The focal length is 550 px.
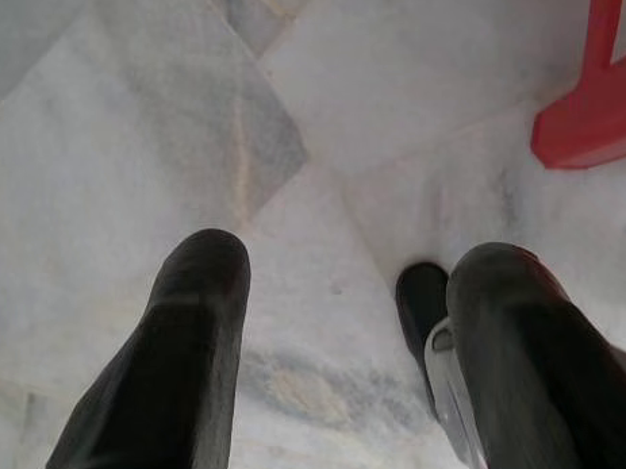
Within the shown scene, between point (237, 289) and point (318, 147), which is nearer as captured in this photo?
point (237, 289)

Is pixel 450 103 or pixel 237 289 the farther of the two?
pixel 450 103

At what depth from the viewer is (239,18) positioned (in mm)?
627

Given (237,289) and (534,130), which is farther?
(534,130)

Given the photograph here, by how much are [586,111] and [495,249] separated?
448mm

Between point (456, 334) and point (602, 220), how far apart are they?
1.862 ft

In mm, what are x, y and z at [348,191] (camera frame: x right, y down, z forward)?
(41, -48, 623)

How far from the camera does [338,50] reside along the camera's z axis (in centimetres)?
61.6

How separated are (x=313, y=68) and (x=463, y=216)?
0.24 metres

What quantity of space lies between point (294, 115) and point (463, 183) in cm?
20.4

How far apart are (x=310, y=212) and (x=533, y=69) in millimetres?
287

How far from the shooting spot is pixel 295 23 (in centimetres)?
62.0

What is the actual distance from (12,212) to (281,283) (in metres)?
0.35

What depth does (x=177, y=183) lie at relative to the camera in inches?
25.49

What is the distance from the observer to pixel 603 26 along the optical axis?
18.44 inches

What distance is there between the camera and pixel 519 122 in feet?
1.95

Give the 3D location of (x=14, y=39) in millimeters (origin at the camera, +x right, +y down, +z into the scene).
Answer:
(-358, -234, 662)

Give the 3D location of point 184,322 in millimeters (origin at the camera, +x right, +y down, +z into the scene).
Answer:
(-17, 12, 72)

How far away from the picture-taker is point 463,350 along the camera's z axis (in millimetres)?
95

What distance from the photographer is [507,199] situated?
60.0cm

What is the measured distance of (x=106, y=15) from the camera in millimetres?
646
